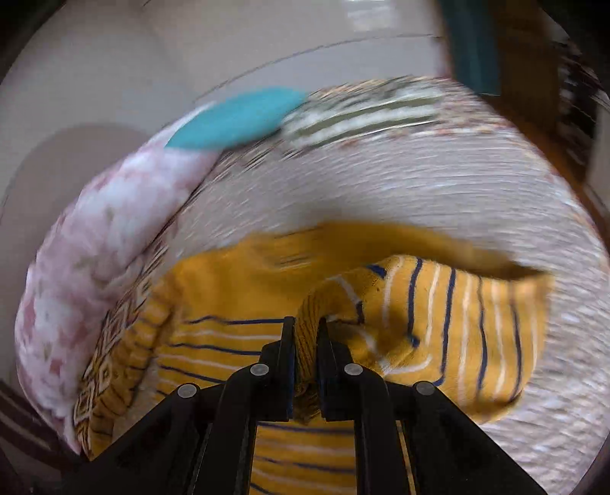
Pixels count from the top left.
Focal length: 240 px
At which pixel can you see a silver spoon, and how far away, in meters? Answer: I can't find the silver spoon in this picture.
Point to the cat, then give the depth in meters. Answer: I can't answer that: there isn't a cat in the photo.
